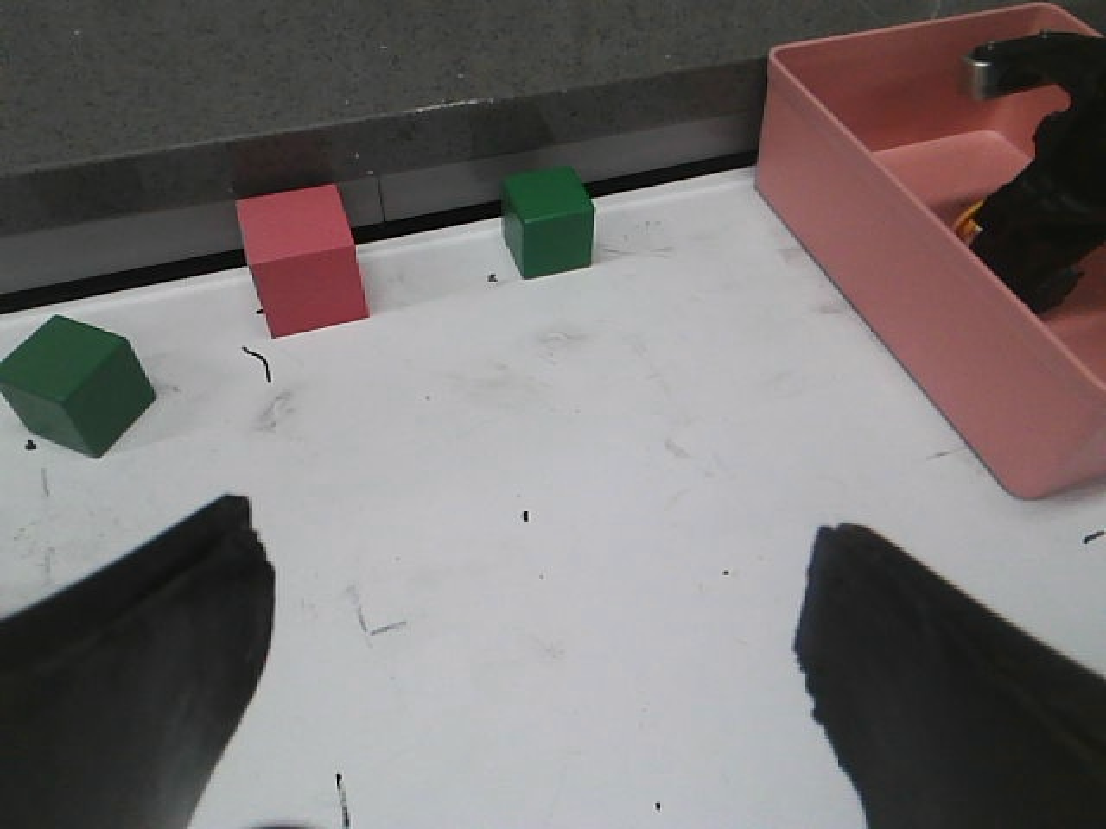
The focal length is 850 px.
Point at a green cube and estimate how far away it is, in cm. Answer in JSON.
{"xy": [75, 384], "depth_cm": 42.8}
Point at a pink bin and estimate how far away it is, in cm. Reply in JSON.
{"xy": [854, 159], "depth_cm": 49.5}
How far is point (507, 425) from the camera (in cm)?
47.9
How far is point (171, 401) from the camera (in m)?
0.485
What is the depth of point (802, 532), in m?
0.438
